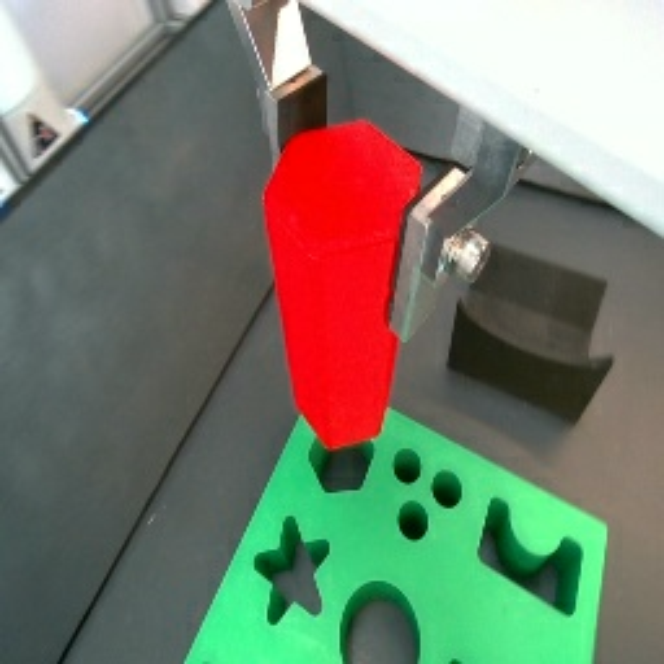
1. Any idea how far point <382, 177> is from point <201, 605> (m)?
About 0.312 meters.
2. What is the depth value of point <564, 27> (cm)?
About 6.5 centimeters.
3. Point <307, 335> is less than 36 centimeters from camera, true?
Yes.
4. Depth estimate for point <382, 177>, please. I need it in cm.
About 13.1 centimeters.
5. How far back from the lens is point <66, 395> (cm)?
About 34.2 centimeters.
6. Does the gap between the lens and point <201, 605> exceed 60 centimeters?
No.
